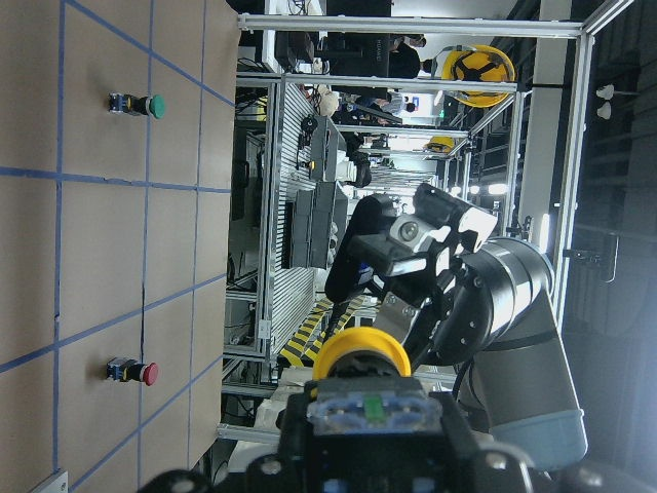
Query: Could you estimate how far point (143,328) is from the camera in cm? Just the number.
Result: 90.3
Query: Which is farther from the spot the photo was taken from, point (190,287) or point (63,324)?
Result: point (190,287)
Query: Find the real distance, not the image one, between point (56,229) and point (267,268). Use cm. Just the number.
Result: 113.7
